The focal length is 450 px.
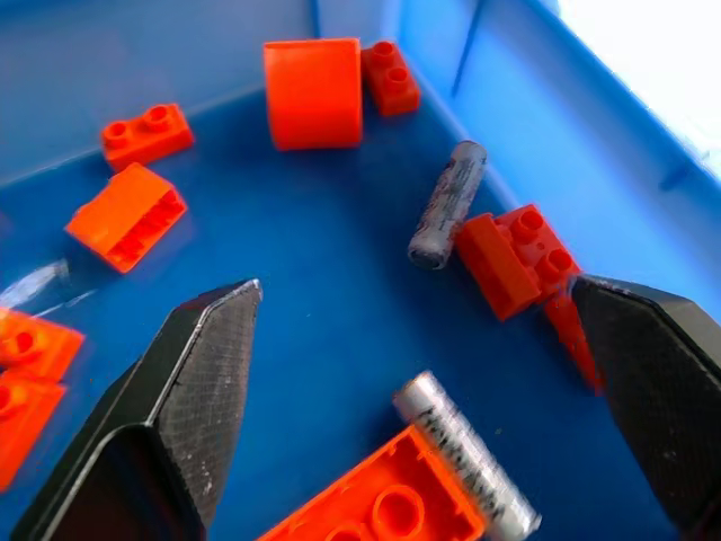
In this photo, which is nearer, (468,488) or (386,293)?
(468,488)

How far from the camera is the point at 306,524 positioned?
0.113 metres

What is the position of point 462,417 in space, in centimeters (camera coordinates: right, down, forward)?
(3.4, 4.6, 14.0)

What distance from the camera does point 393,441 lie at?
0.123 meters

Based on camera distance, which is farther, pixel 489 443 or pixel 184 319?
pixel 489 443

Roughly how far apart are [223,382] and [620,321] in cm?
7.2

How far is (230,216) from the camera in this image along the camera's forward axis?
0.175m

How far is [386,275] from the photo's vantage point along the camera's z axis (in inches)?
6.48

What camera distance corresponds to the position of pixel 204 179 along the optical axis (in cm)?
18.2

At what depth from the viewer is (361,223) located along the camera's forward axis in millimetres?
175

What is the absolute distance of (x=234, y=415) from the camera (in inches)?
3.19

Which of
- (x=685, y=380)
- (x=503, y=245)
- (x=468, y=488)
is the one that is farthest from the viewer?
(x=503, y=245)

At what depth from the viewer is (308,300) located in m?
0.160

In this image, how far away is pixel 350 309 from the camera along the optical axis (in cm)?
15.8

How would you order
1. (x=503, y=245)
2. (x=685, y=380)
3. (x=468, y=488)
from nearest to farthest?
1. (x=685, y=380)
2. (x=468, y=488)
3. (x=503, y=245)

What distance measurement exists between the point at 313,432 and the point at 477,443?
49 millimetres

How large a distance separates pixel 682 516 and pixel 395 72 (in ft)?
0.603

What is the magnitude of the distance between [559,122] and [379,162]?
0.234 ft

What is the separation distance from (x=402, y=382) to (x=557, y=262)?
68 millimetres

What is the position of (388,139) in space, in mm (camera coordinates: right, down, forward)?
(14, -57, 194)

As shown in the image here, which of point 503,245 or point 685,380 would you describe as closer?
point 685,380

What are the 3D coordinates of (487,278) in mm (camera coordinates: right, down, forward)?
(46, 3, 156)

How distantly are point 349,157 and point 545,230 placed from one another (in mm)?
84
